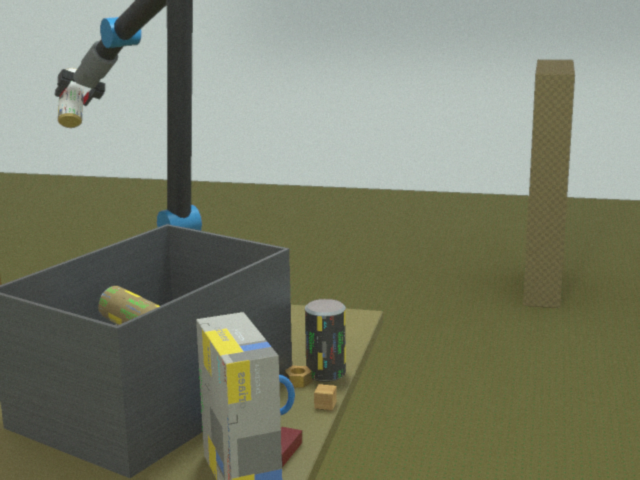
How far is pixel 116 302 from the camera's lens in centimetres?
147.6

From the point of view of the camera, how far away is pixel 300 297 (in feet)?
14.092

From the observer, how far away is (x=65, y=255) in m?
4.903

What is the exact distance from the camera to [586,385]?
343.4 cm

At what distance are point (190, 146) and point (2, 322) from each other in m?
0.537

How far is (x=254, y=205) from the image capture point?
5736 millimetres

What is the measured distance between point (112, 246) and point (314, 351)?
0.369 meters

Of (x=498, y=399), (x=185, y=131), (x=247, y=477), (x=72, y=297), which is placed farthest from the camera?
(x=498, y=399)

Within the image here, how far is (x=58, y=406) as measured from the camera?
1.364 metres

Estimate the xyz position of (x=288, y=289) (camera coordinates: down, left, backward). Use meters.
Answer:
(0.080, 0.051, -1.565)

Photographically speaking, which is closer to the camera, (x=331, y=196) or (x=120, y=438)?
(x=120, y=438)

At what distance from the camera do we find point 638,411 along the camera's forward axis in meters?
3.246

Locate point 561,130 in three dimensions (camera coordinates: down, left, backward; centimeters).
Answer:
(-43.9, -96.8, -389.8)

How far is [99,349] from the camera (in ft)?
4.200

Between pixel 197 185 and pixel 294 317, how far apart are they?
14.574 feet

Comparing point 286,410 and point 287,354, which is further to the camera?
point 287,354

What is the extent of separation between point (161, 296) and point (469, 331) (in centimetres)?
239.3
